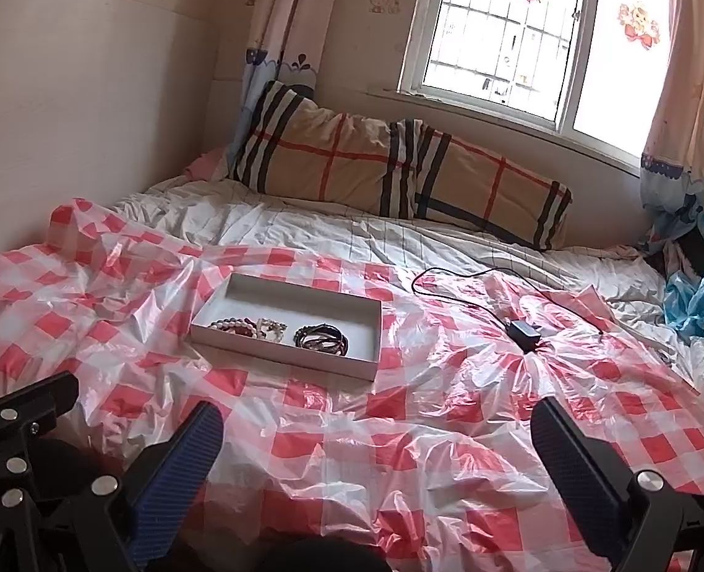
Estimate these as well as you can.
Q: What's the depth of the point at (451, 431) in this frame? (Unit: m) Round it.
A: 0.47 m.
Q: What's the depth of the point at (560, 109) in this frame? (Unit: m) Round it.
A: 1.31 m.
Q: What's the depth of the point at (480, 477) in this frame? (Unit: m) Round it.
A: 0.37 m.
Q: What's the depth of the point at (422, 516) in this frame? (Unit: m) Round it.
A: 0.33 m.
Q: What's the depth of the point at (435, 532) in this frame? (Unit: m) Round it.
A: 0.32 m.
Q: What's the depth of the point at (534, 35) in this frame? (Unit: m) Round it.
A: 1.24 m.
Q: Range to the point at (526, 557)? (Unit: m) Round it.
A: 0.28 m.
